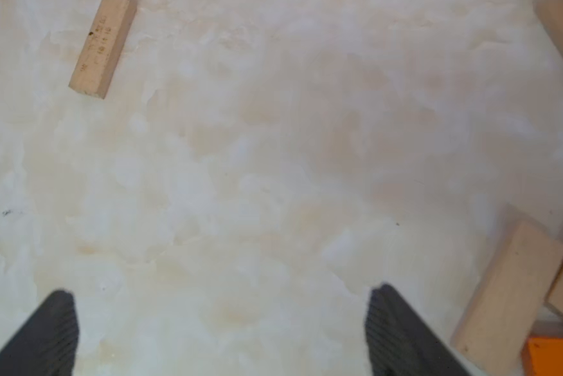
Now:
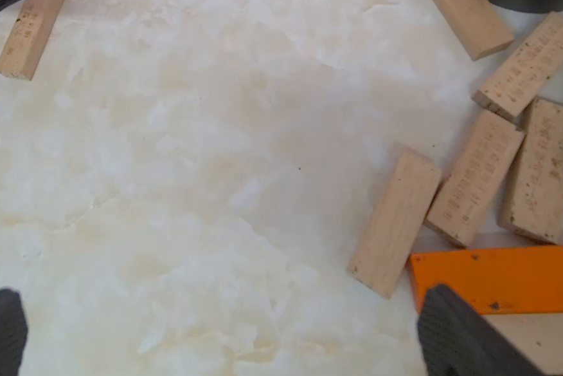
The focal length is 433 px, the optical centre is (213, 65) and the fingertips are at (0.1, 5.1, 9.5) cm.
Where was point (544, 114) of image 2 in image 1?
out of view
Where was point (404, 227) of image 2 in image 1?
[522, 307]
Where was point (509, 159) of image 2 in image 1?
out of view
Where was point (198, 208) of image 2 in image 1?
[286, 256]
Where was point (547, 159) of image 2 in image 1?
out of view
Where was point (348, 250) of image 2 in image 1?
[453, 322]
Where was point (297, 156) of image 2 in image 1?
[396, 209]
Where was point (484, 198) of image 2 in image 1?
out of view
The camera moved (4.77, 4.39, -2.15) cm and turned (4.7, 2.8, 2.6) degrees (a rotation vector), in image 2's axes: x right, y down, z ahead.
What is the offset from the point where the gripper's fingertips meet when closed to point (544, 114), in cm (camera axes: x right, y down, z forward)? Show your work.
Same point in image 1: out of view, so can't triangulate
Depth by eye ≈ 25.8 cm
Right of the camera ≈ 19.8 cm
Down from the camera ≈ 2.7 cm
From the fingertips = (right, down, depth) − fingertips = (19.8, 2.7, 25.8) − (0.1, 5.1, 9.5) = (19.7, -2.4, 16.3) cm
Would closing now pinch that exact spot? no
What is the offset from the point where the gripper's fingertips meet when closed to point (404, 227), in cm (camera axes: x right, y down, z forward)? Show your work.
Same point in image 1: (522, 307)
Lens distortion: small
Without the rotation = (522, 307) rotated by (-4.7, -2.8, -2.6) degrees = (517, 332)
Disparity in x = 517 − 404 = 113 px
Pixels from centre = 517 − 213 = 304 px
Depth = (focal length × move right − pixels from centre × move ahead) / disparity = (433 × 4.77 − 304 × (-2.15)) / 113 = (2065.41 − (-653.6)) / 113 = 2719.01 / 113 = 24.1 cm
Right of the camera ≈ 10.7 cm
Down from the camera ≈ 8.4 cm
From the fingertips = (right, down, depth) − fingertips = (10.7, 8.4, 24.1) − (0.1, 5.1, 9.5) = (10.6, 3.3, 14.6) cm
Would closing now pinch that exact spot? no
